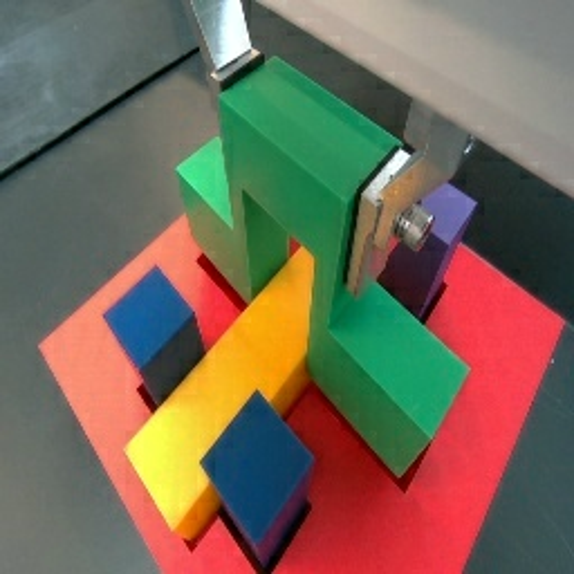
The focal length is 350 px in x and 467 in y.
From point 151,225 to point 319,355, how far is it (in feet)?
0.734

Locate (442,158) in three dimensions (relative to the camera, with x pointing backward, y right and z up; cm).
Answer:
(-9.1, 4.3, 2.5)

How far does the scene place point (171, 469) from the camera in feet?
0.500

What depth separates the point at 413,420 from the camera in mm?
131

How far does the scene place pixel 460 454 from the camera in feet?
0.587

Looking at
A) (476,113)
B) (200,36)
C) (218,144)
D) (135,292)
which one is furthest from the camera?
(218,144)

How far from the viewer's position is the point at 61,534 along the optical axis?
215 mm

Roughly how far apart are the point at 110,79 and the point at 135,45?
46 mm

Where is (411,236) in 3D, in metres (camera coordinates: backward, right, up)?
(-0.106, 0.040, 0.011)

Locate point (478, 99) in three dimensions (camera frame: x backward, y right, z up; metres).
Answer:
(-0.066, 0.038, 0.027)

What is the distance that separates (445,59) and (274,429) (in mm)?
103

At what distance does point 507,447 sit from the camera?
18.0 cm

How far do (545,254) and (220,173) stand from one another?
0.254m

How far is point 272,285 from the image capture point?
0.636 feet

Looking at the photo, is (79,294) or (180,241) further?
(79,294)

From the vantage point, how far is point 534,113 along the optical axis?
6.0 cm

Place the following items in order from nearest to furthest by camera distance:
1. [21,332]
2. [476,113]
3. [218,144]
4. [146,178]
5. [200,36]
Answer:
[476,113] → [200,36] → [218,144] → [21,332] → [146,178]

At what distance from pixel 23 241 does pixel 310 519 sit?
0.318 metres

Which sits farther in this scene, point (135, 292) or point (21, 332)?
point (21, 332)

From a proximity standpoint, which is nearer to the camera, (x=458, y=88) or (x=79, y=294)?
(x=458, y=88)

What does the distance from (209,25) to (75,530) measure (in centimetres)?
22.9

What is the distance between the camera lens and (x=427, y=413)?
0.432 feet

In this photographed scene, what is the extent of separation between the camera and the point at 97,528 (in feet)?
0.709
